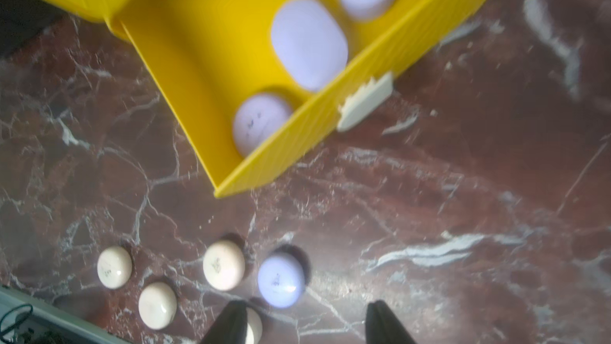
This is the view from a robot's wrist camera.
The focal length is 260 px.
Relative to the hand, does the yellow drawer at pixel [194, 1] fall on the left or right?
I'd say left.

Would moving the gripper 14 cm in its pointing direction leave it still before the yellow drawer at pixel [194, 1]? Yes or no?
yes

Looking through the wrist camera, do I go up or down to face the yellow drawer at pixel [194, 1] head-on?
I'd say up.

